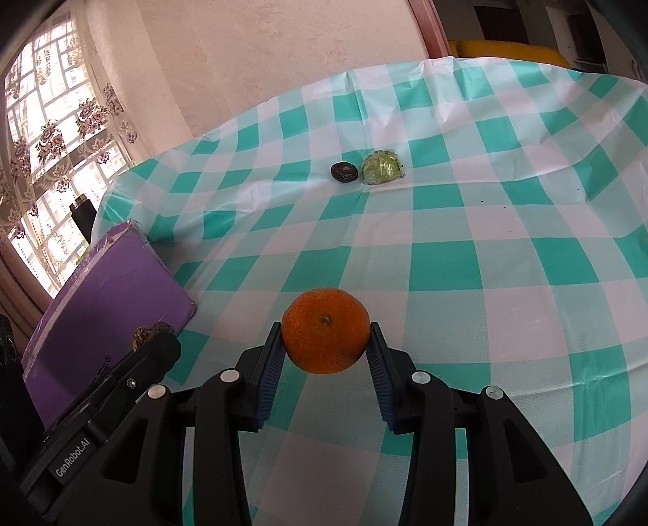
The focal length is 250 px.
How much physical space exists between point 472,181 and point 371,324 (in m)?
0.253

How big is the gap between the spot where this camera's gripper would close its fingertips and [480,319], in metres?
0.102

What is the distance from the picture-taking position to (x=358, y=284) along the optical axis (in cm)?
20.2

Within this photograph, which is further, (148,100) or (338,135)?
(148,100)

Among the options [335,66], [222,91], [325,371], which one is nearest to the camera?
[325,371]

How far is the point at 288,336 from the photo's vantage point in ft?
0.349

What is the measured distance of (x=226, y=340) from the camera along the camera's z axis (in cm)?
20.6

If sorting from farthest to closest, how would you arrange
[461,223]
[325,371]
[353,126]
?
1. [353,126]
2. [461,223]
3. [325,371]

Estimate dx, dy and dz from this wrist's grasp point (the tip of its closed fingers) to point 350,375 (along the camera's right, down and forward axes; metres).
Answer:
(0.014, 0.031, 0.018)

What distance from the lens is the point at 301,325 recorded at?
0.104 meters

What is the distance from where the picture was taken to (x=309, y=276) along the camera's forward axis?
0.761 ft

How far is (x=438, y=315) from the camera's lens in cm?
15.5

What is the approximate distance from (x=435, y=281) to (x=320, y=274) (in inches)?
3.99

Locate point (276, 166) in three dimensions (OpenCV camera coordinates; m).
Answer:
(-0.092, -0.189, 0.429)

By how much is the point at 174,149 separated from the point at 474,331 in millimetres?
616

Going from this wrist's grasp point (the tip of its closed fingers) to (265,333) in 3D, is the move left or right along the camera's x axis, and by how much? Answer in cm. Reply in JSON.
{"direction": "left", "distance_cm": 5.1}

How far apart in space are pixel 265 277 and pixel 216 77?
1021 mm

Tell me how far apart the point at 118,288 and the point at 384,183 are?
13.41 inches

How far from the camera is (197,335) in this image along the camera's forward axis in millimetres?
223

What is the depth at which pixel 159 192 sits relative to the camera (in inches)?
15.77

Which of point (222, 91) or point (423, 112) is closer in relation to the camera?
point (423, 112)

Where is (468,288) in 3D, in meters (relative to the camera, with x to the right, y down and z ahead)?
(0.104, 0.015, 0.160)

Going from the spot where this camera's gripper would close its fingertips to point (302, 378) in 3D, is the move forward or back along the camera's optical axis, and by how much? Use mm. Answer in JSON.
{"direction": "forward", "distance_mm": 26}

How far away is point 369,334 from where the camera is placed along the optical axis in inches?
4.34

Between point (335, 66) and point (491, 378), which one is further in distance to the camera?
point (335, 66)

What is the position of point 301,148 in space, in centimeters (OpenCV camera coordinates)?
(-4.5, -22.0, 41.8)

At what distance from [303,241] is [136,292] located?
0.190 metres
